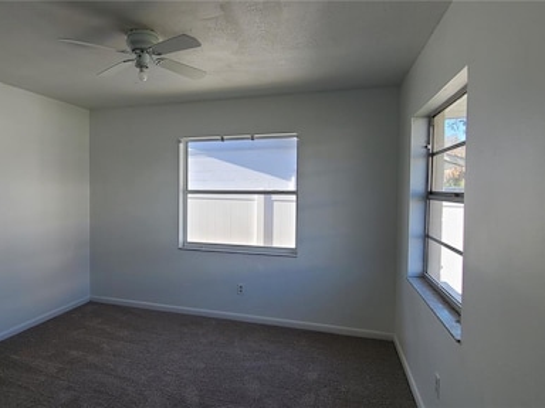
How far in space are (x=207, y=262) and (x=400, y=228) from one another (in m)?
2.03

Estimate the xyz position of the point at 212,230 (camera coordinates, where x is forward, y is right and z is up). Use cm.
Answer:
(441, -73, -31)

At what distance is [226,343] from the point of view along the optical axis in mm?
3583

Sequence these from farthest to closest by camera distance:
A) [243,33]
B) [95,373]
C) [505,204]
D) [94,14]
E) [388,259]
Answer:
1. [388,259]
2. [95,373]
3. [243,33]
4. [94,14]
5. [505,204]

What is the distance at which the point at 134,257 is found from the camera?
4.44 meters

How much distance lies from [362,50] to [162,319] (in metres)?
3.27

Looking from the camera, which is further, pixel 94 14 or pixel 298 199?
pixel 298 199

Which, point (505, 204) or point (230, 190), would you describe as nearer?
point (505, 204)

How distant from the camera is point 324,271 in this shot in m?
4.06

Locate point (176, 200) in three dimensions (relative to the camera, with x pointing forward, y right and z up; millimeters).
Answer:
(4335, -1146, 42)

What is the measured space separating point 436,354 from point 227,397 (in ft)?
4.52

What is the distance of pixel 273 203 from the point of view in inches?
166

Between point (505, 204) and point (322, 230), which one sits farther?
point (322, 230)

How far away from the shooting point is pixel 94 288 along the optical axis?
14.9 ft

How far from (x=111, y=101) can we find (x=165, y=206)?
4.45 ft

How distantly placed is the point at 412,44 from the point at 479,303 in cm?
179

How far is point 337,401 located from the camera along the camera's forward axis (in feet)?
9.08

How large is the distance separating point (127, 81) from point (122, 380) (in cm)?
256

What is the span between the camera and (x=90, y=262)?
4.53 metres

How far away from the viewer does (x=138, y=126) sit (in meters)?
4.36

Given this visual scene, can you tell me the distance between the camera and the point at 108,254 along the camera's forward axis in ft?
14.7

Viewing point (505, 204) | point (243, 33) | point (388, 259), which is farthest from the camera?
point (388, 259)

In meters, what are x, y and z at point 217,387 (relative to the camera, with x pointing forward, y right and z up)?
(2.79, -0.42, -1.37)
